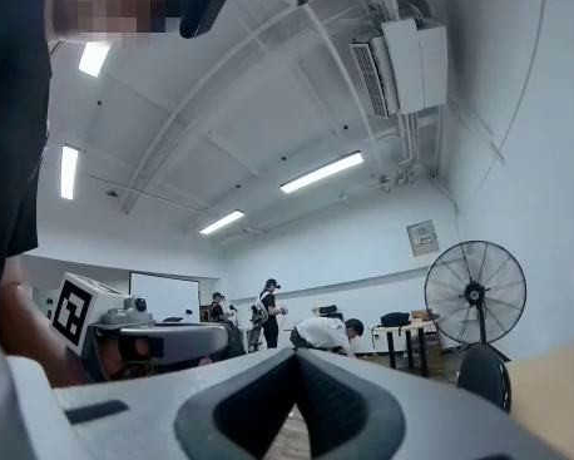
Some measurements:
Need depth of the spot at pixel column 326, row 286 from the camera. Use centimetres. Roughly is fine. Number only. 370
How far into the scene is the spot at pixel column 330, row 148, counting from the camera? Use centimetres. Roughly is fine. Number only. 285
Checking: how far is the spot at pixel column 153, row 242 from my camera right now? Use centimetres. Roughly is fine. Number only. 396
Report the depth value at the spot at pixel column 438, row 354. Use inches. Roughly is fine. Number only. 77
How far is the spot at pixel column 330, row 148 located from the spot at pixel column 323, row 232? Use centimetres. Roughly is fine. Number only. 176
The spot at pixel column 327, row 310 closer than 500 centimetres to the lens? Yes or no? Yes.
